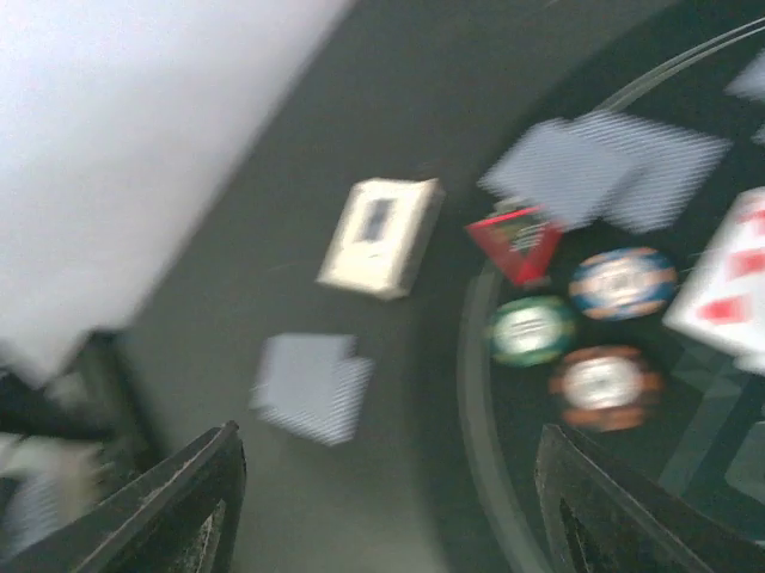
Could a small leftward step, from the camera's view, help line the gripper up with the green chip at (532, 328)?
no
To push the white disc at (604, 382) out of the shot without it ever being centred, should the camera turn right or left?
left
Someone who gets it right says the white disc at (604, 382) is on which side of the gripper in the camera view, left or right?
right
